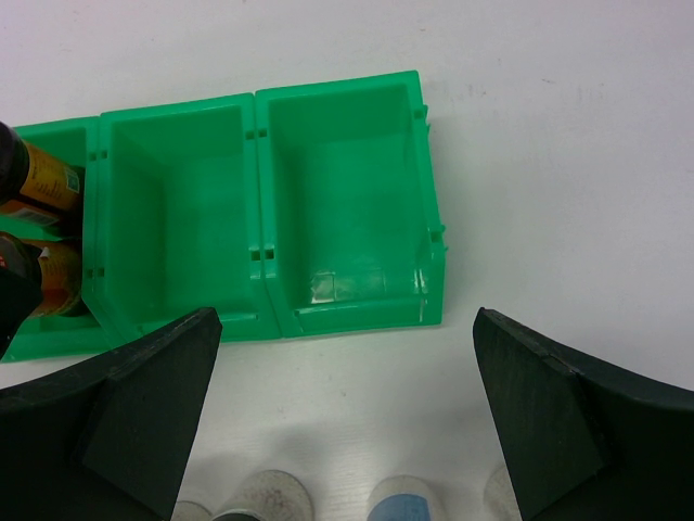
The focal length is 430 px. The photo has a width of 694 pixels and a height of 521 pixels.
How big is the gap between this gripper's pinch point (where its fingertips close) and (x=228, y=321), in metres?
0.190

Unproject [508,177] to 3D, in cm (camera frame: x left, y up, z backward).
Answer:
(-14.0, 6.9, -36.2)

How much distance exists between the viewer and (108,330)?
31.8cm

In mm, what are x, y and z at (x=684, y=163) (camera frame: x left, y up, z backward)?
(-283, 79, -349)

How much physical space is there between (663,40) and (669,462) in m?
0.448

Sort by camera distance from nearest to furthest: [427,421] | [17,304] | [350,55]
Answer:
[17,304], [427,421], [350,55]

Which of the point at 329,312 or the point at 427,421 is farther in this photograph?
the point at 427,421

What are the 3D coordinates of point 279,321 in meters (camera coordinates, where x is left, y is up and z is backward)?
(0.047, -0.046, -0.313)

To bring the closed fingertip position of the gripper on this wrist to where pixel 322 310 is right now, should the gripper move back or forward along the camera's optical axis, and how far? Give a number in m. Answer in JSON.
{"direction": "forward", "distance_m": 0.160}

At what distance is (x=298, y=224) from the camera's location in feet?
1.208

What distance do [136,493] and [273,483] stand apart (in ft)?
0.805

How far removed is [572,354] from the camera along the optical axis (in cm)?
9.7

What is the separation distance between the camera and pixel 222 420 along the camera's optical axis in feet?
1.144

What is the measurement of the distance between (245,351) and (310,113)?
0.654 ft

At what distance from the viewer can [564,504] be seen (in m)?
0.086

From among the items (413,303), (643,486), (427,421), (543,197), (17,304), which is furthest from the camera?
(543,197)

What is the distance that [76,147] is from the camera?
338 mm

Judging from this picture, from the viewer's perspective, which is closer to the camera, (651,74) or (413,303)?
(413,303)

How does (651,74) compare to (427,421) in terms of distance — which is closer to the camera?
(427,421)

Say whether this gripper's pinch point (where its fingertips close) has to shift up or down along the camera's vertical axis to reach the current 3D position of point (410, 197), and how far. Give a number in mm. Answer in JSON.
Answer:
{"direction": "up", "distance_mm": 68}

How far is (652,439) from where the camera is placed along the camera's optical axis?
0.198ft

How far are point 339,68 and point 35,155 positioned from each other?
0.258 meters

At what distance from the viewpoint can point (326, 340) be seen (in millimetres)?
352

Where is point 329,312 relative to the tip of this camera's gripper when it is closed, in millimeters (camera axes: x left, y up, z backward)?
(10, -18, -160)

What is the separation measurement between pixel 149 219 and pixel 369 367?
220mm

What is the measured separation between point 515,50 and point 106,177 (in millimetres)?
360

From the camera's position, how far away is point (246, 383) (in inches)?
13.87
